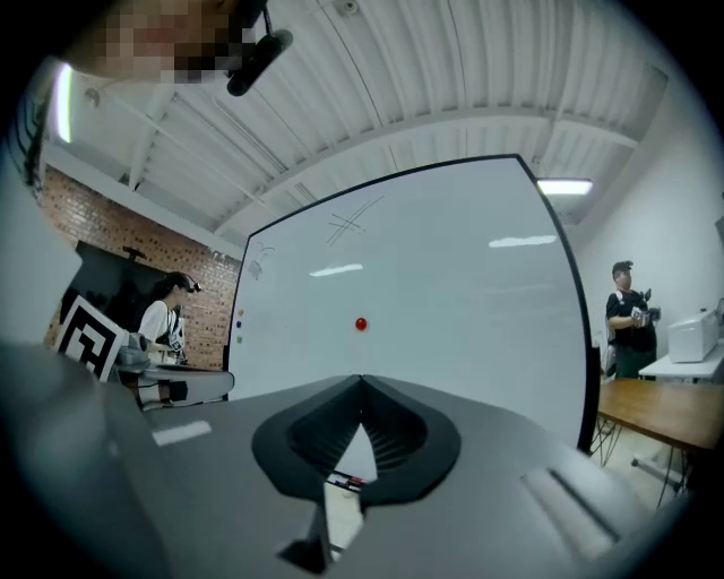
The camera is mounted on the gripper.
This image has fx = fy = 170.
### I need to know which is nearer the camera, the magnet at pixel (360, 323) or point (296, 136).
magnet at pixel (360, 323)

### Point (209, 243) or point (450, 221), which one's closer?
point (450, 221)

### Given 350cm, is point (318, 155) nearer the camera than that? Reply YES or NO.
YES

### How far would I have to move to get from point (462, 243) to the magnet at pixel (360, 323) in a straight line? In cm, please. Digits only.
31.3

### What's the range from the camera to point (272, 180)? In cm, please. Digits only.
164.6

